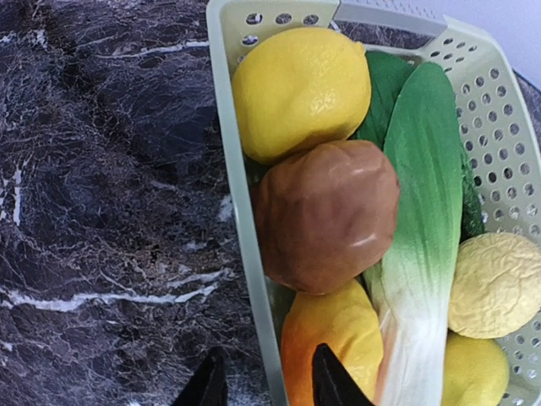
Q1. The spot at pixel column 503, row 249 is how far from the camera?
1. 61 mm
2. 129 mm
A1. 2.

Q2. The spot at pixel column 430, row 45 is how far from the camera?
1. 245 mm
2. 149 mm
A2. 2.

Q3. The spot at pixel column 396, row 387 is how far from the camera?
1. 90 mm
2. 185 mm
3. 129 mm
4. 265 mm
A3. 3.

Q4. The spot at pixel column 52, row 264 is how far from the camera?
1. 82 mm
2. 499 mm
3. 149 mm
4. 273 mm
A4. 3.

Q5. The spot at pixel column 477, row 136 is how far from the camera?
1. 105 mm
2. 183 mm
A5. 2.

